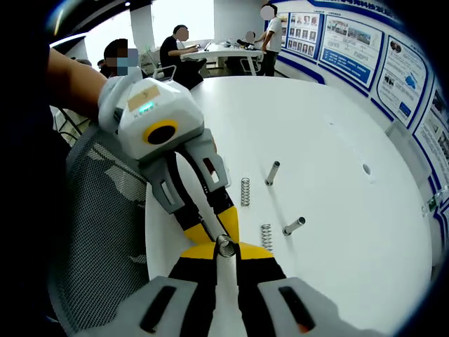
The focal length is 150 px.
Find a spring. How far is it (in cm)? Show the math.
Position in the image: (245, 180)
Edges: (245, 177), (245, 206)
Size in pixels = 206 - 177 = 29 px
Actual size ≈ 5.4 cm
Distance from the camera = focal length × actual size / size in pixels = 150 × 5.4 / 29 = 27.9 cm
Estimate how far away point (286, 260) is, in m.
0.194
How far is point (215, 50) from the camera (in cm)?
146.5
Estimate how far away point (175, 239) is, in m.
0.216
